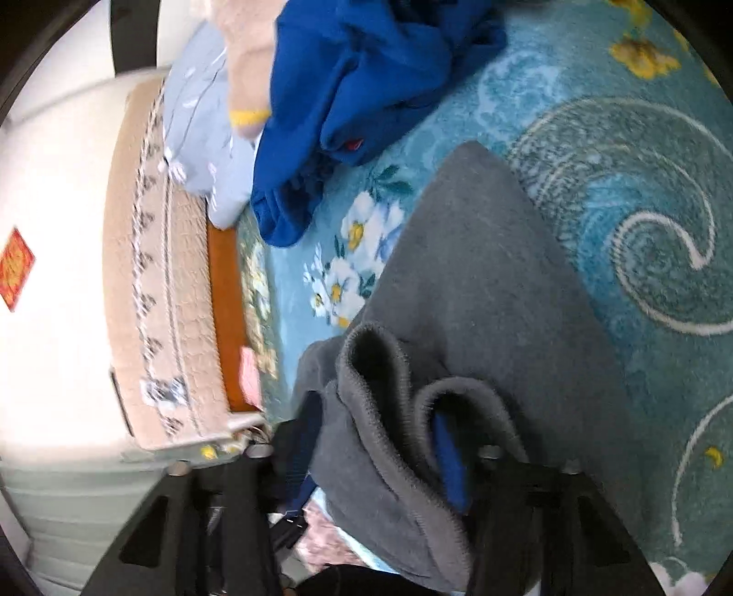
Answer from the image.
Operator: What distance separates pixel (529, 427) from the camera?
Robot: roughly 3.7 in
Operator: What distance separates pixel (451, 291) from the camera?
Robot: roughly 4.8 in
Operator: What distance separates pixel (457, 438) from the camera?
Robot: roughly 3.2 in
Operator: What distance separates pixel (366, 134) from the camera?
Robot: roughly 6.5 in
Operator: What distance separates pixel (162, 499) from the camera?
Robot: roughly 2.0 in
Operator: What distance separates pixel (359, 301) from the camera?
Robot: roughly 10.1 in
